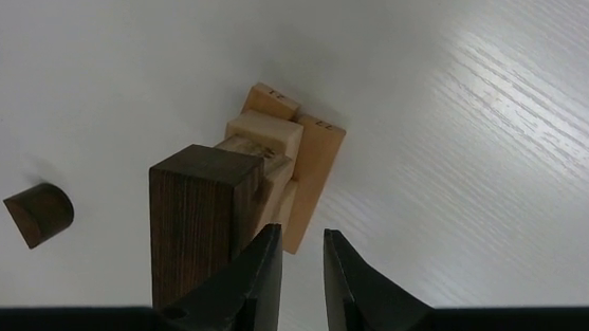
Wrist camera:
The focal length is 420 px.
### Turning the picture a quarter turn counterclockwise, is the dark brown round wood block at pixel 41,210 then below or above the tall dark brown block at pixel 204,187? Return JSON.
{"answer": "below"}

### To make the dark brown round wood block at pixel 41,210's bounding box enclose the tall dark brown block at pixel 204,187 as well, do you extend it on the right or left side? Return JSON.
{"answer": "right"}

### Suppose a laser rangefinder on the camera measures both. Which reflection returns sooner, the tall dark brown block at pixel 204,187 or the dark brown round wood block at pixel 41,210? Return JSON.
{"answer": "the tall dark brown block"}

